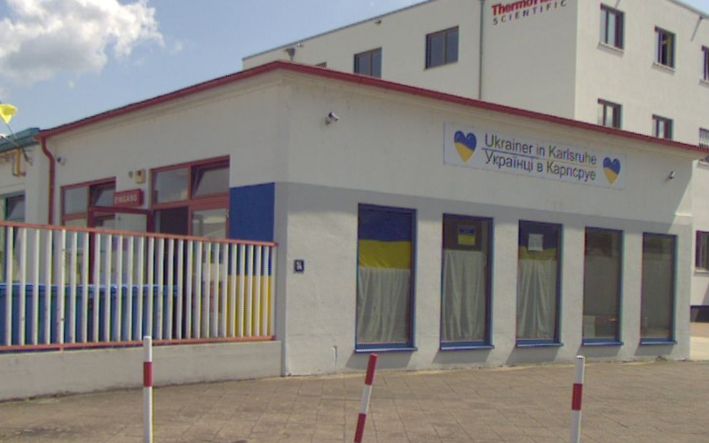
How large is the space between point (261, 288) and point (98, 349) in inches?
142

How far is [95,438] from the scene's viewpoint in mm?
7493

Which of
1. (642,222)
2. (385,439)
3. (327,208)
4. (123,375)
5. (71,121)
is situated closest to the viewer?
(385,439)

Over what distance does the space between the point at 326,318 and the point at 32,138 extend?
9151 millimetres

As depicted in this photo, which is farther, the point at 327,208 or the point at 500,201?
the point at 500,201

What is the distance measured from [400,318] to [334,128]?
330 centimetres

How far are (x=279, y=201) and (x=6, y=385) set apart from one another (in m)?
5.27

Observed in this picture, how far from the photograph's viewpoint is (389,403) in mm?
10466

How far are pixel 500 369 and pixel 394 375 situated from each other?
2.42 metres

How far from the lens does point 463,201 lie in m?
15.9

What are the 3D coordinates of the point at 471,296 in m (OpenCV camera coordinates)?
(2.08, 1.30, 16.04)

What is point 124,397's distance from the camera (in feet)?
32.7

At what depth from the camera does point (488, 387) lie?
1249 centimetres

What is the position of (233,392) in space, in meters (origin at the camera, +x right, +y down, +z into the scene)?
(-1.50, 2.04, 10.75)

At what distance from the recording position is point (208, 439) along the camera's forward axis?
7712 mm

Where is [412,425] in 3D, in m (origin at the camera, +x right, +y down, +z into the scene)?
(0.58, 1.99, 8.90)

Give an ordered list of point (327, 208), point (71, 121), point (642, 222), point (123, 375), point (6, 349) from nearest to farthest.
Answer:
point (6, 349), point (123, 375), point (327, 208), point (71, 121), point (642, 222)

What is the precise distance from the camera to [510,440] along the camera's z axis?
8201mm

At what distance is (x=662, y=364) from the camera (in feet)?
57.3

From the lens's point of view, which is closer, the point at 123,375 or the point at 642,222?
the point at 123,375

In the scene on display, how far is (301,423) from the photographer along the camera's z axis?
29.2ft

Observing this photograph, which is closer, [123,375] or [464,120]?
[123,375]

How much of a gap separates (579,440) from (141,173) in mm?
10294
